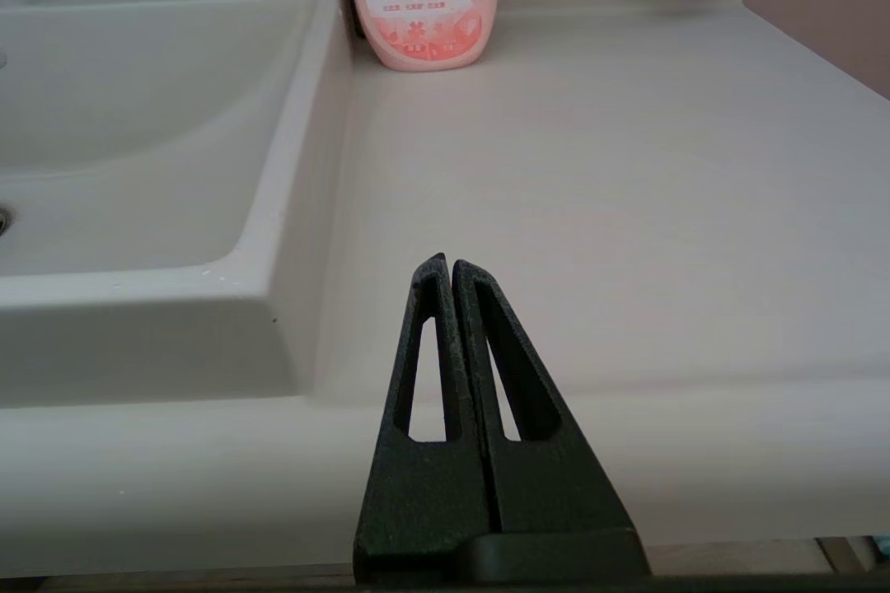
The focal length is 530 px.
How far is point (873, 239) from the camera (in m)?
0.260
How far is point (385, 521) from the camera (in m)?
0.068
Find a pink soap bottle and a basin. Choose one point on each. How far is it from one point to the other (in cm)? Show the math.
Pink soap bottle: pixel (426, 34), depth ≈ 39.1 cm
Basin: pixel (140, 116), depth ≈ 42.4 cm
Difference in the image plane ≈ 23.5 cm
Depth difference = 42.4 - 39.1 = 3.3 cm
Total distance = √(difference in the image plane² + depth difference²) = √(23.5² + 3.3²) = 23.7 cm
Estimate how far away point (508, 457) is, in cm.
7.5
